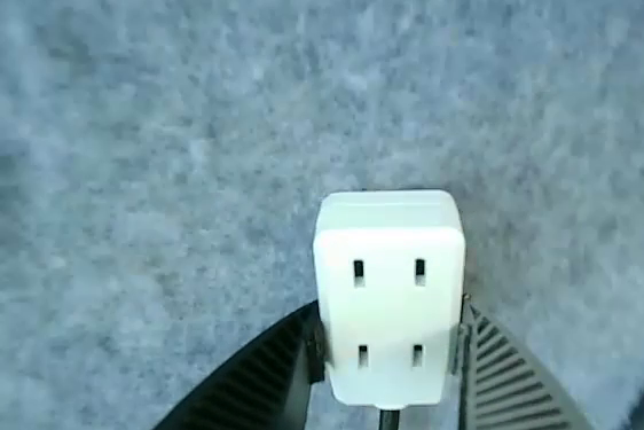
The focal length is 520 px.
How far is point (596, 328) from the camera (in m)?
0.160
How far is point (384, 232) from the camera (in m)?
0.103
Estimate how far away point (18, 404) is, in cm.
11.7
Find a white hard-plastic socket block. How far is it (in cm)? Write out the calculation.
Location: (390, 235)
Edges: (319, 299), (461, 299)
Span in pixels = 461 - 319 = 142 px
True span ≈ 3.1 cm
Distance = focal length × true span / span in pixels = 520 × 3.1 / 142 = 11.4 cm
